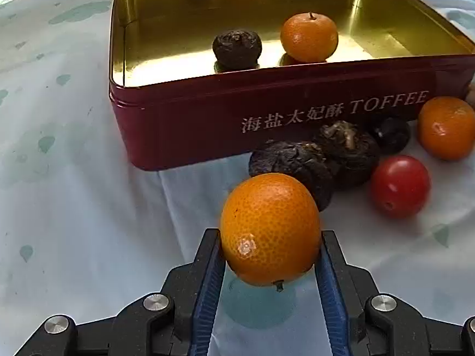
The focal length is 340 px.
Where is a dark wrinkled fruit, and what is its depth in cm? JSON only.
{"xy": [238, 49], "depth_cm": 21.5}
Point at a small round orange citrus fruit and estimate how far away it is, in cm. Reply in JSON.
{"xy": [271, 226], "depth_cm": 10.1}
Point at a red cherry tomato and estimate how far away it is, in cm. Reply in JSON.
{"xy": [401, 179], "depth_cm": 14.4}
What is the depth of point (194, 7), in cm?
28.0
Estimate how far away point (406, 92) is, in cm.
18.7
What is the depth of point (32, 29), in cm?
26.2
